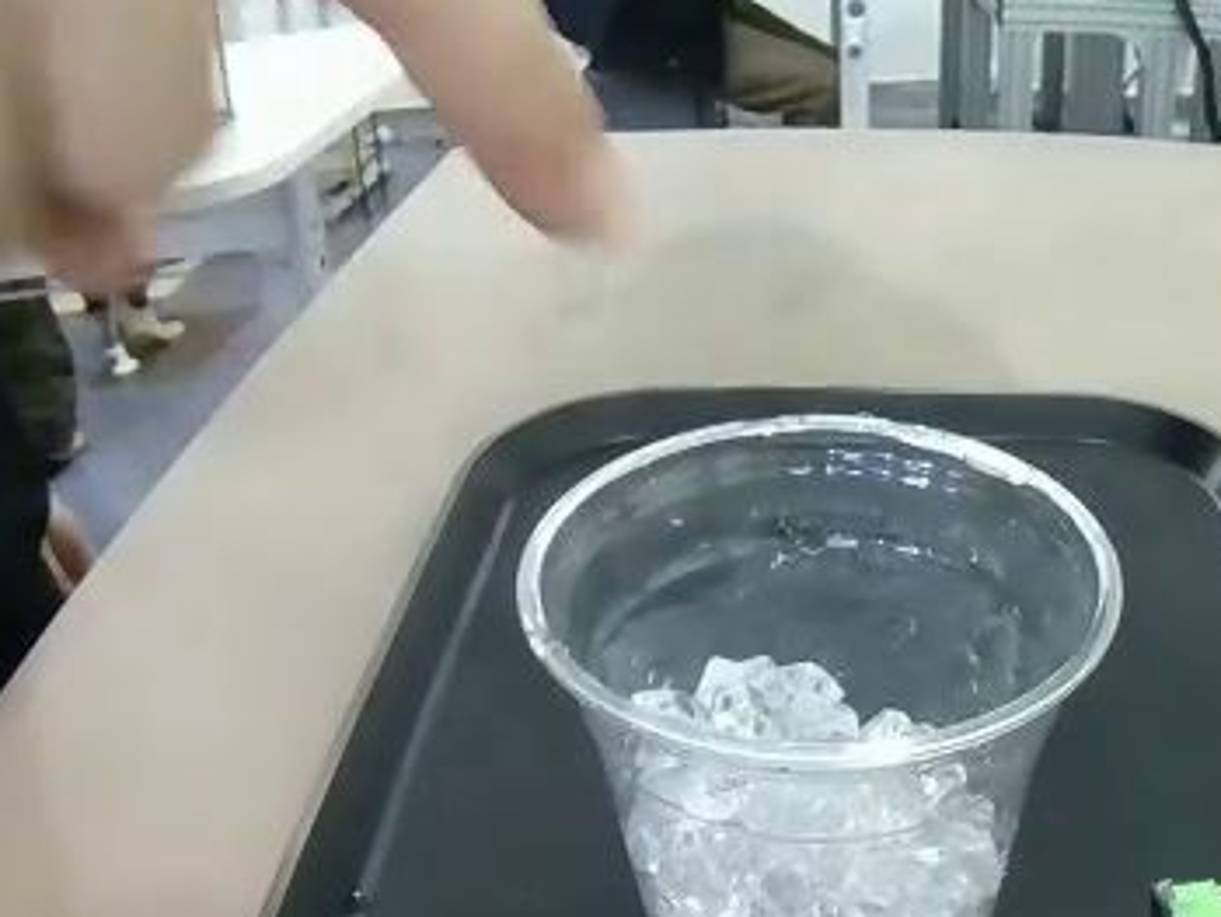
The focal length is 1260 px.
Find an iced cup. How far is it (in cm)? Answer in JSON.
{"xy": [821, 629], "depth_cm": 24.3}
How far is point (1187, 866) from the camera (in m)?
0.283
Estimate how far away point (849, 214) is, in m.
0.639
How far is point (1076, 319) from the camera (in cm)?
53.2
